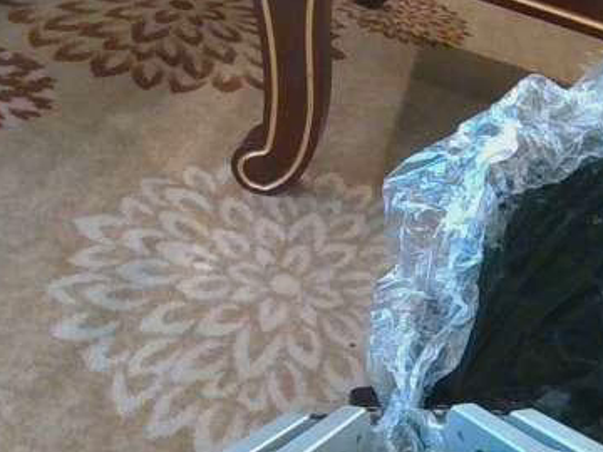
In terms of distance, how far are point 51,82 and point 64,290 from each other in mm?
395

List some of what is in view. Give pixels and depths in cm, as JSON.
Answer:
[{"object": "curved table leg", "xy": [298, 22], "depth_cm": 70.7}]

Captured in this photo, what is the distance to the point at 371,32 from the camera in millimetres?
1308

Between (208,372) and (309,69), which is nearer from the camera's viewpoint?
(208,372)

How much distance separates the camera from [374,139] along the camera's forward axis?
3.298 feet

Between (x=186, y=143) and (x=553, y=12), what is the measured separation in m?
0.498

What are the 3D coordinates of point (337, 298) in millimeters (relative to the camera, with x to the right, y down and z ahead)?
(41, 82, 740)

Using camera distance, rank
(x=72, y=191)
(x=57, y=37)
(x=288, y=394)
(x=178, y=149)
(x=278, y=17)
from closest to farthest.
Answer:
1. (x=288, y=394)
2. (x=278, y=17)
3. (x=72, y=191)
4. (x=178, y=149)
5. (x=57, y=37)

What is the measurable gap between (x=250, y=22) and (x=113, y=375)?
78.9cm

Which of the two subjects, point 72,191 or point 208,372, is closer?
point 208,372

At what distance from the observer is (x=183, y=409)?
0.602 metres

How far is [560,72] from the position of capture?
1.355 meters

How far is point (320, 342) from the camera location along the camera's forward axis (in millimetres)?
688

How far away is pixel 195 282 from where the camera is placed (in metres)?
0.722

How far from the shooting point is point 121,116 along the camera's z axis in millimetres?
929

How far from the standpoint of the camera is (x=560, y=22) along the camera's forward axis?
62.5 centimetres

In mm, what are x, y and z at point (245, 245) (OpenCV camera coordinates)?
(-64, 23, 780)

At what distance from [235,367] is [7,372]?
200 mm
